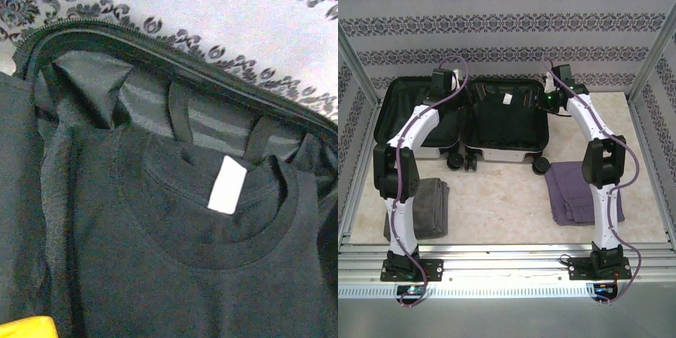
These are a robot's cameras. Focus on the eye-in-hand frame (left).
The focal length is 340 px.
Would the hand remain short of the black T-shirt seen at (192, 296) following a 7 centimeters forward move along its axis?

yes

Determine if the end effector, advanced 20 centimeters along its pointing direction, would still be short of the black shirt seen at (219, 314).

no

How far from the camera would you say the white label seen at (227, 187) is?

roughly 29.5 centimeters

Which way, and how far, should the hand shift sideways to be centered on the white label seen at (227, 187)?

1.7 centimeters right

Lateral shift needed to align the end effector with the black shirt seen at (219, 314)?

1.0 centimeters right

